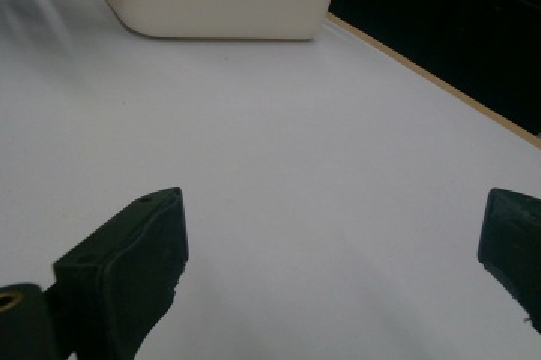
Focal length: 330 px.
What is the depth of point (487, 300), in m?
0.19
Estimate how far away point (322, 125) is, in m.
0.28
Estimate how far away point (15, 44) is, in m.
0.25
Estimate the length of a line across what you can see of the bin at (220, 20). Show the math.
Real size ≈ 23.0 cm
Edges: (120, 20), (323, 20)
Size in pixels = 323 - 120 = 203 px
